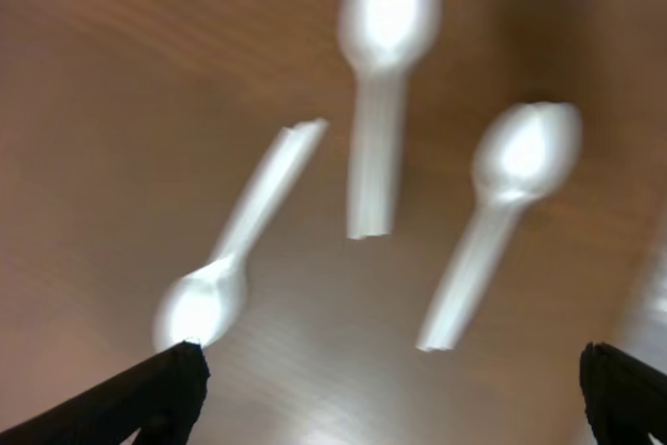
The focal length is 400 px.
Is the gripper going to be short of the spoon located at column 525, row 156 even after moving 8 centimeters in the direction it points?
Yes.
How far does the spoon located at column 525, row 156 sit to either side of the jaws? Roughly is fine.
Relative to the jaws, the side-to-side position of the spoon located at column 525, row 156 is 9 centimeters right.
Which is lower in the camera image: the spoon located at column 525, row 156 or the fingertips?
In the camera image, the fingertips appear lower than the spoon located at column 525, row 156.
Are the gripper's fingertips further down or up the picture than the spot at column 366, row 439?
In the picture, the gripper's fingertips appear further up.
